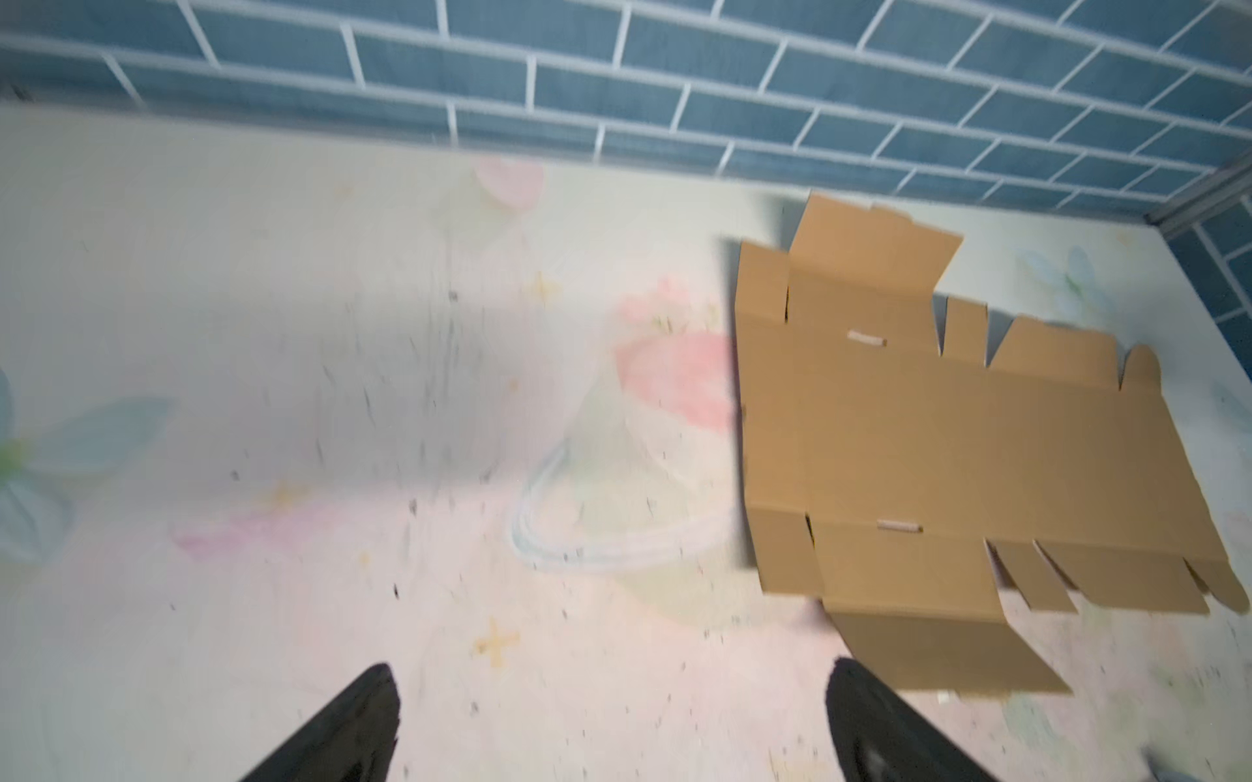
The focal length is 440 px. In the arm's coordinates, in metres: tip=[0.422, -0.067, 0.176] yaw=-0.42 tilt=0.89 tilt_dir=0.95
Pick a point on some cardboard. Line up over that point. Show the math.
Cardboard: at (932, 465)
Going straight down, the gripper lands at: (532, 649)
Error right in the image ≈ 0.305 m
Error up in the image ≈ 0.116 m
Image right, in the arm's axes = (cos(yaw), sin(yaw)) = (cos(-0.42), sin(-0.42)) = (0.913, -0.408)
Image up, in the arm's axes = (-sin(yaw), cos(yaw)) = (0.408, 0.913)
Move = error right · image right + error up · image up = 0.305 · (0.913, -0.408) + 0.116 · (0.408, 0.913) = (0.326, -0.019) m
Goal = tip + move = (0.422, -0.067) + (0.326, -0.019) = (0.748, -0.086) m
Length of the move = √(0.326² + (-0.019)²) = 0.327 m
Lined up to begin with (within 0.02 m)? 0.327 ≥ 0.02, so no
